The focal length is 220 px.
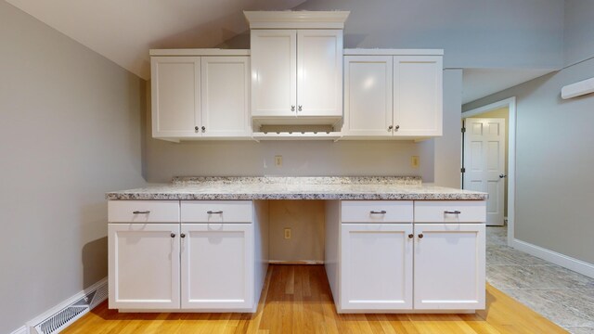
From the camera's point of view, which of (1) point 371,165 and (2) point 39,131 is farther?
(1) point 371,165

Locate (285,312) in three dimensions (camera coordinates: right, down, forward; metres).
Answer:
(-0.09, 1.08, 1.66)

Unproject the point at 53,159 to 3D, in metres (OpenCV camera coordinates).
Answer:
(-1.62, -0.05, 1.48)

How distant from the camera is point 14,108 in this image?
1287mm

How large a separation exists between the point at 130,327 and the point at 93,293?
52 cm

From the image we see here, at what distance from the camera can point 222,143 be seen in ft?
7.61

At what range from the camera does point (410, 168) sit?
7.63 feet

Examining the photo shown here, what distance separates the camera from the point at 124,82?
208 cm

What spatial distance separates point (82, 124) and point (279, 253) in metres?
2.04

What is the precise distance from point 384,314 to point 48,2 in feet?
9.87

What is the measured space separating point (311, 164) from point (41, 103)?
203 centimetres

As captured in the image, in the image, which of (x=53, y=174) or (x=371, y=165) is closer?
(x=53, y=174)

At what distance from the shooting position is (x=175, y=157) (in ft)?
7.66

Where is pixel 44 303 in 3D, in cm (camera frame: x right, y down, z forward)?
(-161, 87, 142)

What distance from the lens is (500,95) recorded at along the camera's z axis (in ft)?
10.3

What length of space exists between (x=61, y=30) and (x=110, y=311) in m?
2.04

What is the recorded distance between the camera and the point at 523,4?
7.68 ft

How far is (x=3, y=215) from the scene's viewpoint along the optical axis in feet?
4.04

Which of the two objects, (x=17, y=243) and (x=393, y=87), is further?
(x=393, y=87)

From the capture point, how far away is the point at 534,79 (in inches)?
106

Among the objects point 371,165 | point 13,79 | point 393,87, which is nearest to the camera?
point 13,79

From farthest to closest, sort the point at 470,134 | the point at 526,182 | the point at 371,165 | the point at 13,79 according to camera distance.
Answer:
the point at 470,134
the point at 526,182
the point at 371,165
the point at 13,79

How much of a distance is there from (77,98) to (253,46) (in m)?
1.37
